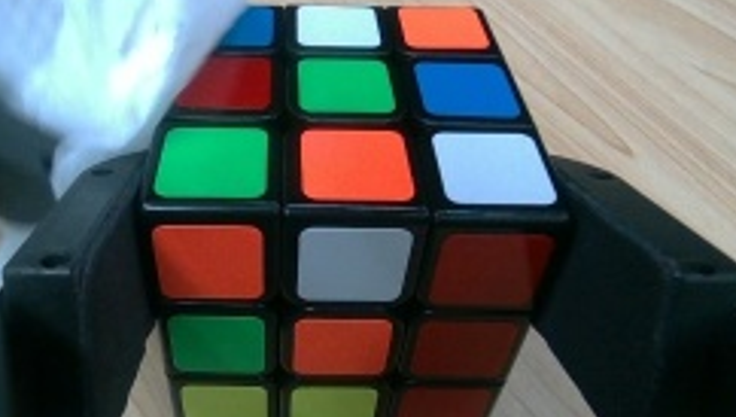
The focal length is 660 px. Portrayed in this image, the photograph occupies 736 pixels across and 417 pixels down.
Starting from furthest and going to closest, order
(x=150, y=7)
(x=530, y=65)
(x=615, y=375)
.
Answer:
(x=530, y=65) → (x=150, y=7) → (x=615, y=375)

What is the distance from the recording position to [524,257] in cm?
8.2

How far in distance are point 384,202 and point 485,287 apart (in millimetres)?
18

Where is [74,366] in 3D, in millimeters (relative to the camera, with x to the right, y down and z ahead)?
(-27, 15, 59)

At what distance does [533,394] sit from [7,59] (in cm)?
13.7

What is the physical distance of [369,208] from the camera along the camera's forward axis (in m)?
0.075

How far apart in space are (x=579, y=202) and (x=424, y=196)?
0.060ft

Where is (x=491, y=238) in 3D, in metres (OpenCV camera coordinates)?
(0.014, 0.003, 0.079)

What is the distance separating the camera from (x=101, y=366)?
0.063 meters

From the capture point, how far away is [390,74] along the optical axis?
0.094m

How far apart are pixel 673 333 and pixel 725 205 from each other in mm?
154

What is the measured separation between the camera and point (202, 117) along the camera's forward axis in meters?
0.085

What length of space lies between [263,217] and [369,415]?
43 millimetres

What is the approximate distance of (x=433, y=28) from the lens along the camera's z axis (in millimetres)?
103

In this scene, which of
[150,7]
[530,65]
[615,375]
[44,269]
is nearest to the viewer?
[44,269]

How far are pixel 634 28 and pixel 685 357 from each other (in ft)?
0.636

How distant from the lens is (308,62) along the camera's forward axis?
94 millimetres

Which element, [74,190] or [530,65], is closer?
[74,190]

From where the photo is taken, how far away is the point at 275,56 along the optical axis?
0.095m

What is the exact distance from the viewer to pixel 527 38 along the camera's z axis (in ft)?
0.753

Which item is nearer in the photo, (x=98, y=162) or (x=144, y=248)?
(x=144, y=248)

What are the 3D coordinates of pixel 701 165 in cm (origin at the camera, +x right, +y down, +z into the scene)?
(9.8, -1.3, 21.1)

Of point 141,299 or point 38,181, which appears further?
point 38,181
